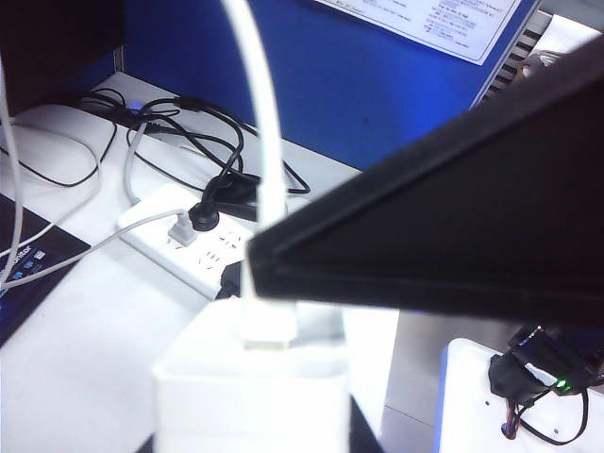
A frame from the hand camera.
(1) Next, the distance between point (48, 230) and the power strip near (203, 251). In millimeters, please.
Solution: 165 millimeters
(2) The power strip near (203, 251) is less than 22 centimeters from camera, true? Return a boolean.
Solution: False
